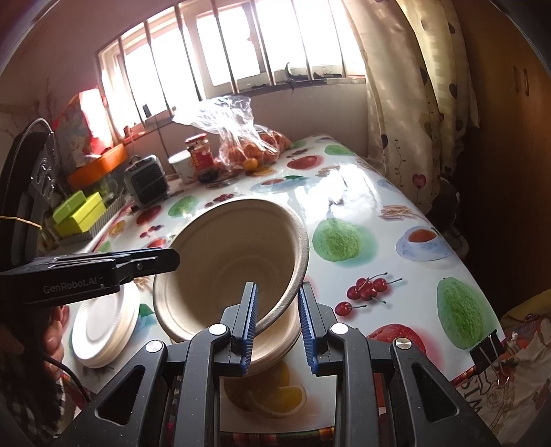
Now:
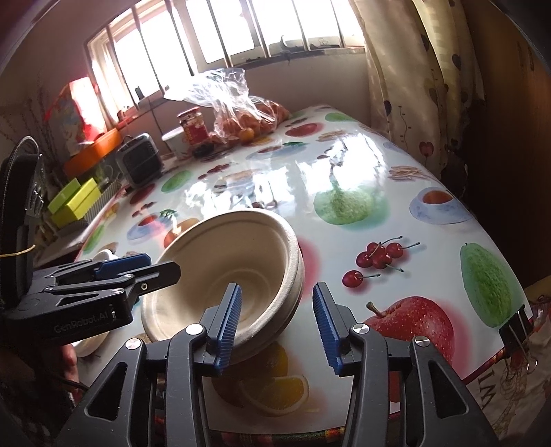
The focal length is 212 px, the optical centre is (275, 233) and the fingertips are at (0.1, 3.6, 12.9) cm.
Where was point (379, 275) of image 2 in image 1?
[365, 306]
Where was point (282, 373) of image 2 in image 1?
[285, 384]
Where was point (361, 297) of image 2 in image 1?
[349, 324]
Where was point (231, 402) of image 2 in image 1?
[241, 407]
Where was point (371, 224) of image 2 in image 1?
[361, 261]
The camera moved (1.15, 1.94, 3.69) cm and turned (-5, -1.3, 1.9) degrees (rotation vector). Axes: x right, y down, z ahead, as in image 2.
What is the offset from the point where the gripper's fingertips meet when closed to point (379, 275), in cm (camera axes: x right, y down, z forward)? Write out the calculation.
In image 1: (365, 306)
Lens distortion: too large to triangulate
Depth by eye ≈ 16.8 cm
Right of the camera ≈ 9.2 cm
Down from the camera ≈ 3.7 cm
Offset = (right, down, depth) - fingertips = (9.2, 3.7, 16.8) - (0.1, 3.6, 12.9) = (9.1, 0.1, 3.9) cm
Between the fingers? no
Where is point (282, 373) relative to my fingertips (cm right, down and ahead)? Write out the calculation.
In image 1: (285, 384)
Lens distortion: too large to triangulate
Depth by eye ≈ 13.1 cm
Right of the camera ≈ 0.6 cm
Down from the camera ≈ 10.3 cm
Offset = (right, down, depth) - fingertips = (0.6, 10.3, 13.1) - (0.1, 3.6, 12.9) = (0.5, 6.7, 0.2) cm
Between the fingers? no
